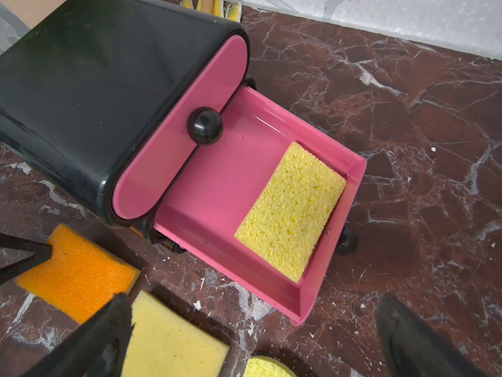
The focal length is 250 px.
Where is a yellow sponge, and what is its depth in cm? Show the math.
Pixel: (291, 210)
Edges: (265, 260), (325, 164)
Span in the image = √((325 - 265)² + (260 - 164)²) = 113 px
Physical span ≈ 12.0 cm
Distance = focal length · physical span / span in the image = 250 · 12.0 / 113 = 26.5 cm
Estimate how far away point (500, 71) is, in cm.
37.3
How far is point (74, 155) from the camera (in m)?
0.172
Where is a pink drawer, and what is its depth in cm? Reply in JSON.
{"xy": [223, 184], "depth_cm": 27.9}
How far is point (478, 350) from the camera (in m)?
0.240
